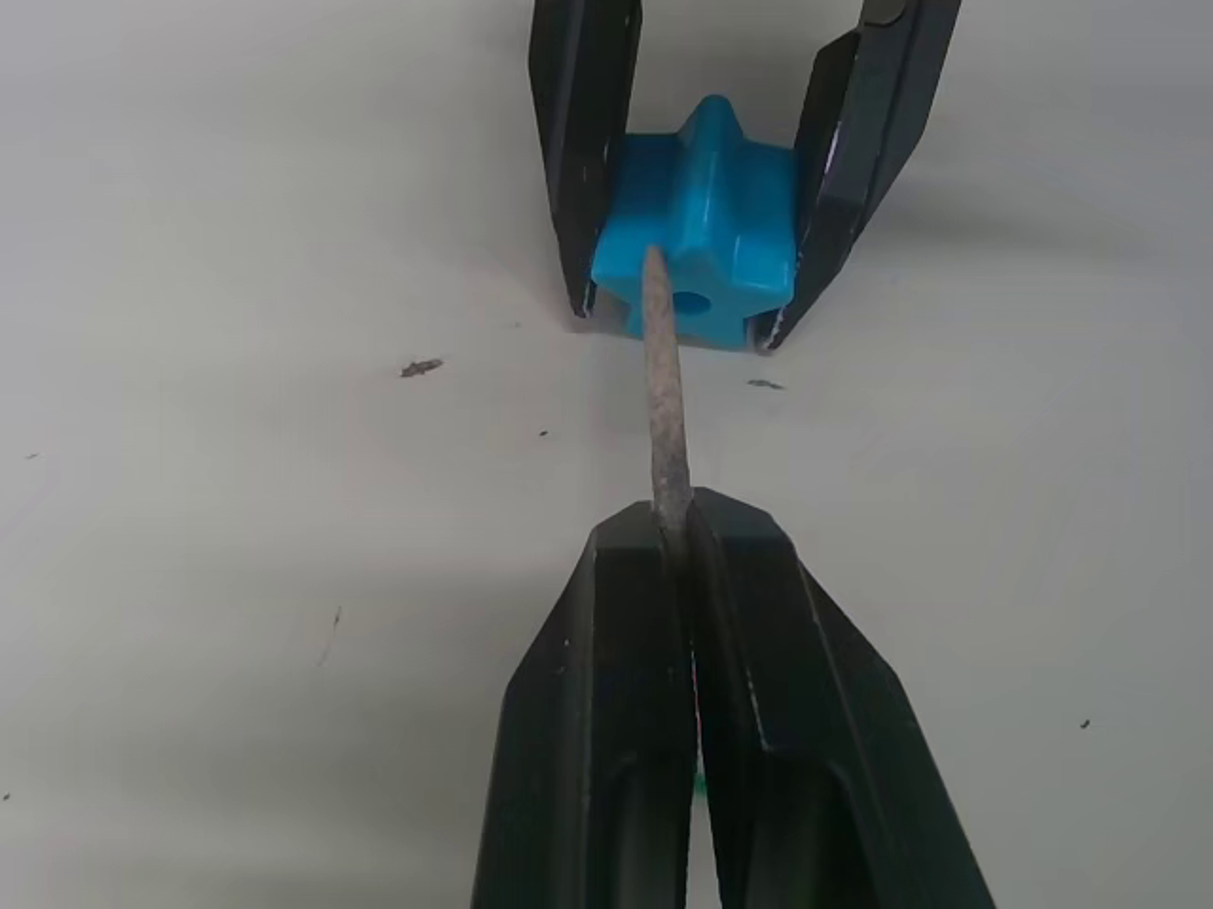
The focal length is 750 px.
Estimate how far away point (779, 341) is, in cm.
13.2
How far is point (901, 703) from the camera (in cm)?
6.2
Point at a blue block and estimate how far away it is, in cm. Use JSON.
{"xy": [706, 194], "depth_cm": 11.5}
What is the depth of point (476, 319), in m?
0.138
